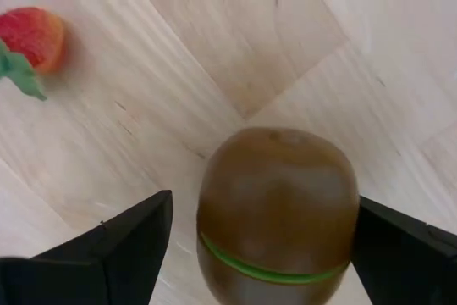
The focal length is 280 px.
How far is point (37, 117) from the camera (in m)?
0.123
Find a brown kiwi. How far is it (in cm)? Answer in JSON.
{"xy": [277, 215], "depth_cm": 8.5}
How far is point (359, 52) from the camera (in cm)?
10.9
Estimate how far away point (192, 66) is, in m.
0.114
